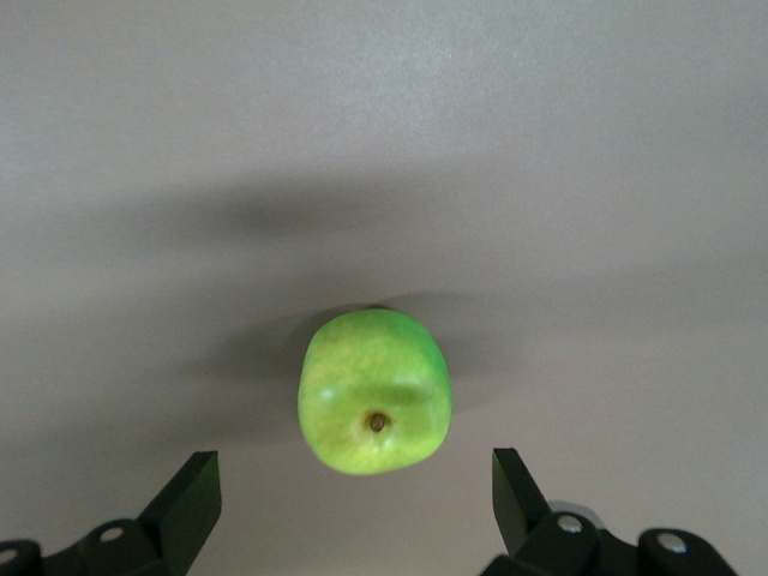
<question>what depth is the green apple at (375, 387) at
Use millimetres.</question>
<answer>Looks like 216 mm.</answer>
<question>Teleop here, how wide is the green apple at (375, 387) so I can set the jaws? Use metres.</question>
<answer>About 0.076 m across.</answer>
